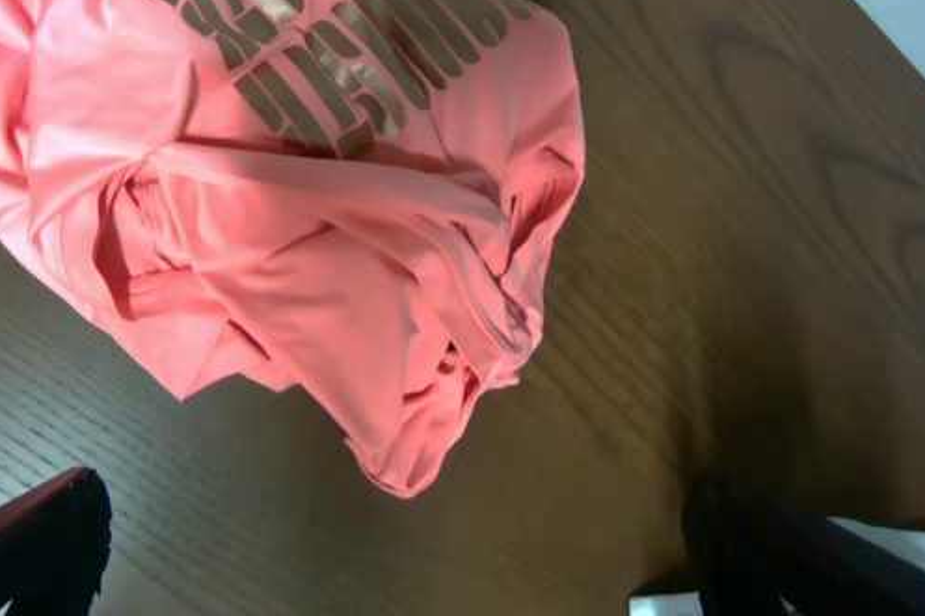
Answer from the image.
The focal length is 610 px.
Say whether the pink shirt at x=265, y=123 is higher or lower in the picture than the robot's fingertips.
Higher.
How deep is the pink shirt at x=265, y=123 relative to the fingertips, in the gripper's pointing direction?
Approximately 19.2cm.
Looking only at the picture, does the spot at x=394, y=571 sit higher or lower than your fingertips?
Lower.
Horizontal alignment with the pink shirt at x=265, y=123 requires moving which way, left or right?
Left!
